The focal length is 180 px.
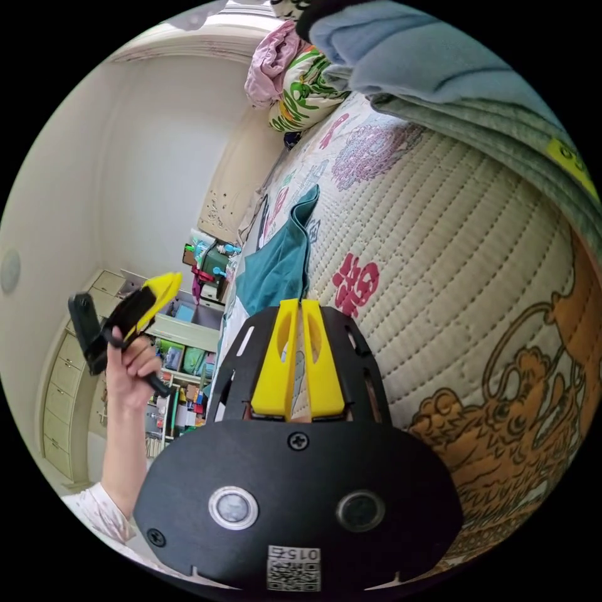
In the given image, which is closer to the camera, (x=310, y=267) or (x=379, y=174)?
(x=379, y=174)

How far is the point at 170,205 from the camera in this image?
7.573 feet

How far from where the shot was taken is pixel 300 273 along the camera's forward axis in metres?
0.273

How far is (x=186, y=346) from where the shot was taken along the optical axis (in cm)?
342.1

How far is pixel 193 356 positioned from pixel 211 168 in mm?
3630

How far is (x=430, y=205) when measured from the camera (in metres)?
0.109

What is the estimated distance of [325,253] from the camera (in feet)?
0.790

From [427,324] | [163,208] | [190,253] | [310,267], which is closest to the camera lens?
[427,324]

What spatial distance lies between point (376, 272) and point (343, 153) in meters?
0.314

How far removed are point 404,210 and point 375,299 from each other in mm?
89

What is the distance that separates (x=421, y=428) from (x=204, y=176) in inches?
131.81

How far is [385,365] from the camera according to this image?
119mm

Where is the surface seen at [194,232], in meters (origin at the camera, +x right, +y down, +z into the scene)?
(-1.918, -1.338, 2.703)

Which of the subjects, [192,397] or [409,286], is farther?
[192,397]

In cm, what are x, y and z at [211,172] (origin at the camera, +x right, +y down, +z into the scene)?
(-140.6, -209.3, 208.5)

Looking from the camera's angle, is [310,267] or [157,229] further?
[157,229]

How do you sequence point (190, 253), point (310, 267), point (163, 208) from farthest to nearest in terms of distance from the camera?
point (190, 253) → point (163, 208) → point (310, 267)

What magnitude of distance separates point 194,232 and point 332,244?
11.144ft

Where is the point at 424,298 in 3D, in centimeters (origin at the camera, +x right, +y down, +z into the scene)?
(8.5, -0.6, 10.5)

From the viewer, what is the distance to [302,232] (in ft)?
1.003

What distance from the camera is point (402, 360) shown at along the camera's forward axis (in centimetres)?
10.9

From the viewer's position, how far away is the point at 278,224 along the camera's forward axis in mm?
561

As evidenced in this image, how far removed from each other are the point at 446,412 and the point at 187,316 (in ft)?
15.476
